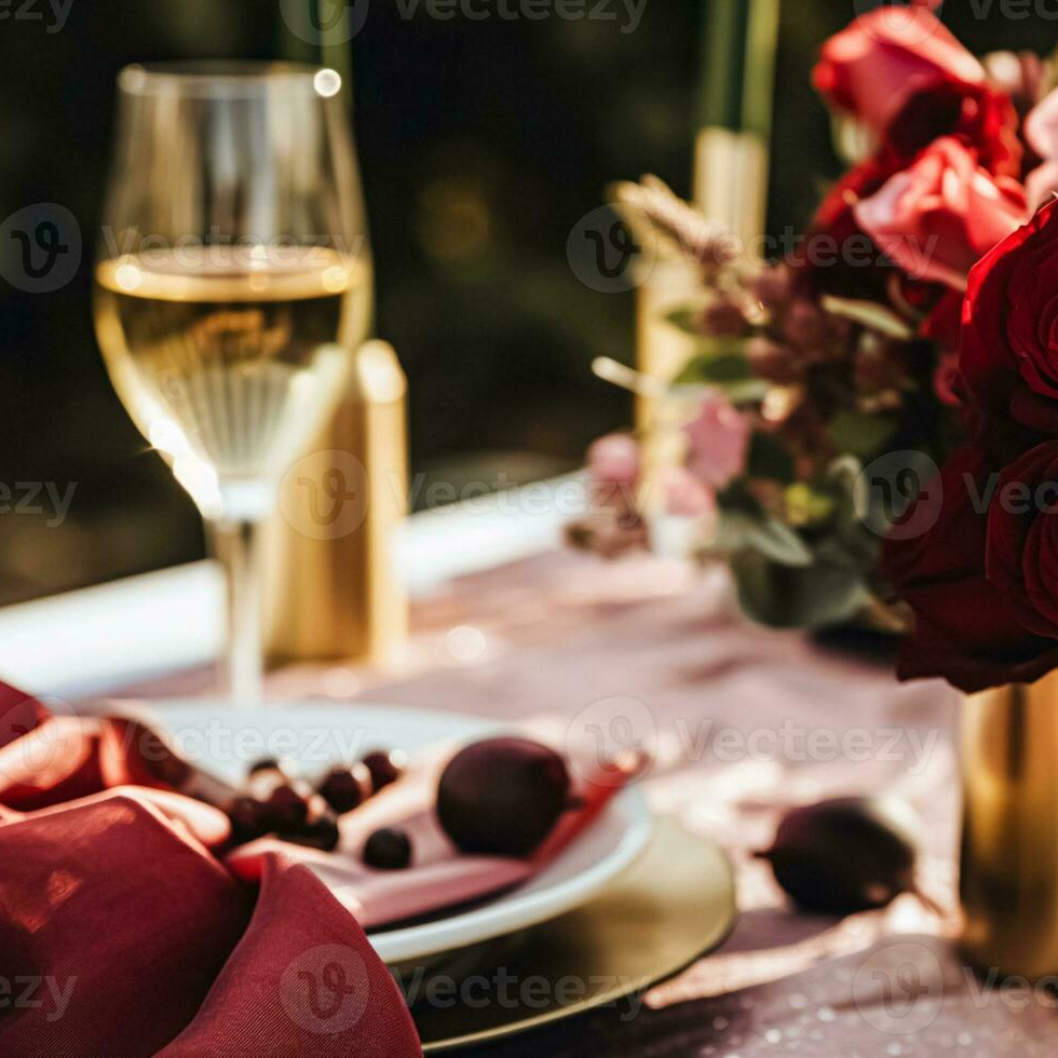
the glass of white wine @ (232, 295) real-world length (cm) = 21.0
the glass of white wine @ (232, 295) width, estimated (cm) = 8.9
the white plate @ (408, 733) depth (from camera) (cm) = 81.4
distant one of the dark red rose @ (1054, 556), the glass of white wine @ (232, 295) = glass of white wine
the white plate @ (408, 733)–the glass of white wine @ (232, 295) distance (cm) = 16.0
